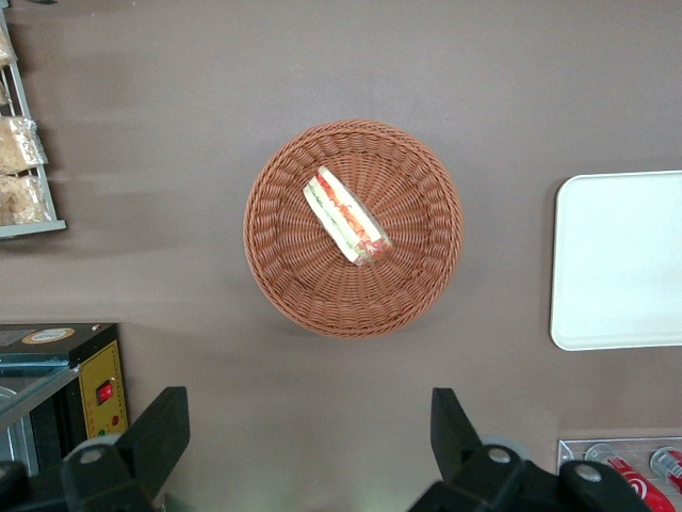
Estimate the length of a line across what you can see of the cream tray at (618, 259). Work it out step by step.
Real size ~ 26.4 cm
Edges: (615, 174), (615, 348)
Size in pixels = 348 - 174 = 174 px
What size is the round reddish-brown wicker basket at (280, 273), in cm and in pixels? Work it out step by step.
Real size ~ 29.3 cm
Edges: (275, 307), (431, 151)
Size in pixels = sqrt((431 - 275)**2 + (307 - 151)**2) = 221 px
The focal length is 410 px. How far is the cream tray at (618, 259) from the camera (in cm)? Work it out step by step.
Depth = focal length * real size / size in pixels = 410 * 26.4 / 174 = 62.2 cm
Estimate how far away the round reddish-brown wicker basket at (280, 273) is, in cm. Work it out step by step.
Depth = focal length * real size / size in pixels = 410 * 29.3 / 221 = 54.4 cm
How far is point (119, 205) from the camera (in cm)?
60.0
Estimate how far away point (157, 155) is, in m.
0.587
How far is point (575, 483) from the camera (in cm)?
9.2
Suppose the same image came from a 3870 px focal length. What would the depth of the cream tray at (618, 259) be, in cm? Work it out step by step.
Depth = focal length * real size / size in pixels = 3870 * 26.4 / 174 = 587.2 cm
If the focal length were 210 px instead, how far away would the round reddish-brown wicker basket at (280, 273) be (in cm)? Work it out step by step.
Depth = focal length * real size / size in pixels = 210 * 29.3 / 221 = 27.8 cm
